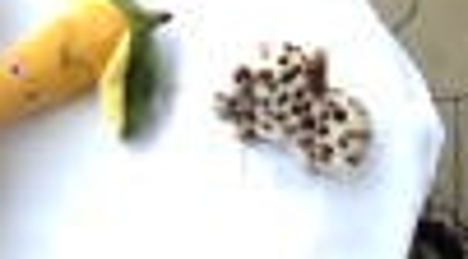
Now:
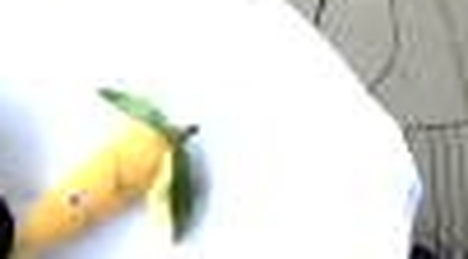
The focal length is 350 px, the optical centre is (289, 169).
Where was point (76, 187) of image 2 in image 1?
[18, 56]
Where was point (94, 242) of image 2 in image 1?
[40, 131]
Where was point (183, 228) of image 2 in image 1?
[138, 122]
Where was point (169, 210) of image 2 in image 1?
[122, 97]
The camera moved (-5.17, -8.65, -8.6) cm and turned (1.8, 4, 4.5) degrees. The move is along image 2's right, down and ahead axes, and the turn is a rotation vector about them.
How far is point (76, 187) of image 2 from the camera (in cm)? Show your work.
Match in image 1: (18, 56)
Lens distortion: too large to triangulate
Estimated depth ~ 32.9 cm
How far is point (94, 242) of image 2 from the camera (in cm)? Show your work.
Match in image 1: (40, 131)
Lens distortion: too large to triangulate
Estimated depth ~ 35.4 cm
